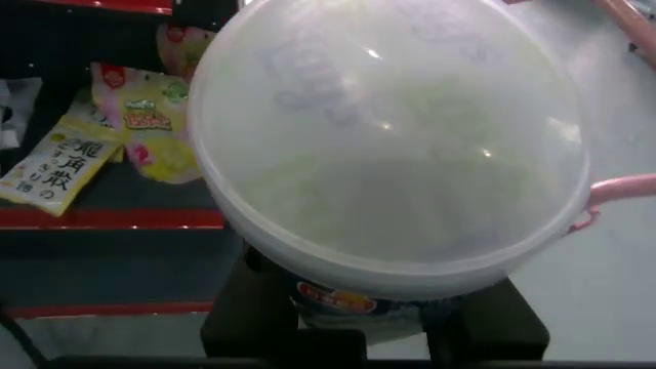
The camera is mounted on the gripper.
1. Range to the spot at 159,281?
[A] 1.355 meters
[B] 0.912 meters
B
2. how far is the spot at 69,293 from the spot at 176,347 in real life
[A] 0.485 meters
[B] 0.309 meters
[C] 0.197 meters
B
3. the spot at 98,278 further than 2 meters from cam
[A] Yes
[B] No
B
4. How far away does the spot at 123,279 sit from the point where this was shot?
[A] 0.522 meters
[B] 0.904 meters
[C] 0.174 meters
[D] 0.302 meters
B
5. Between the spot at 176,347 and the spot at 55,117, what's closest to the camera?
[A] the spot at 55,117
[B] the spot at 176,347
A
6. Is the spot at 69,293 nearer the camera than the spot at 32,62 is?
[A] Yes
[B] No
B
